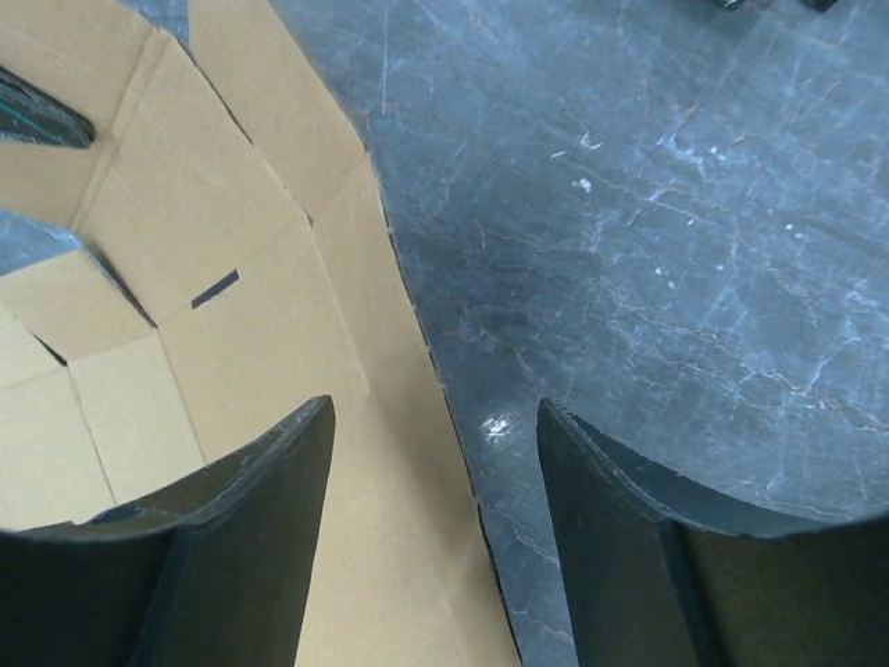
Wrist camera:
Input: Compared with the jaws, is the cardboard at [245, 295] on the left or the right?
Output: Left.
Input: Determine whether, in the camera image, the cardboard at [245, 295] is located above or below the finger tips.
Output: Above.
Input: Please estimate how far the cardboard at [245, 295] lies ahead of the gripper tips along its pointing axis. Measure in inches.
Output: Approximately 2.7 in.
